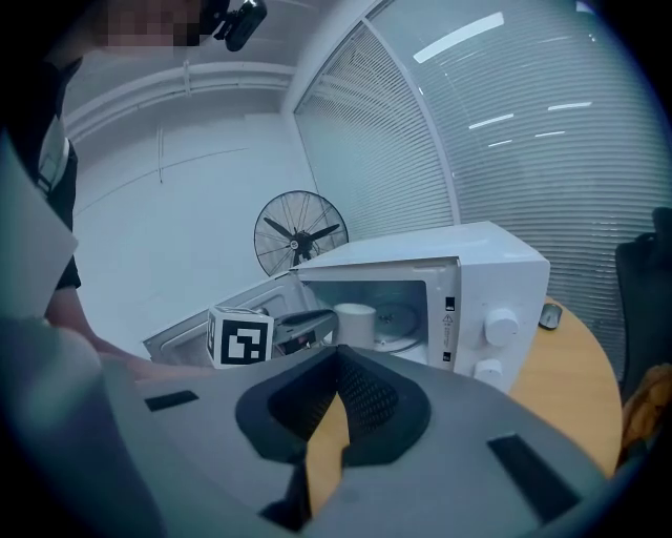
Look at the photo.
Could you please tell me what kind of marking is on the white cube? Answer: A black-and-white square fiducial marker
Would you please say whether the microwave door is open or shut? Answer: Open
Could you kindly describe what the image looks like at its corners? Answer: Dark, with heavy fisheye vignetting
Compare the depth of the turntable located at x=401, y=319 and the spot at x=443, y=261; which is closer to the camera? Answer: The spot at x=443, y=261 sits closer.
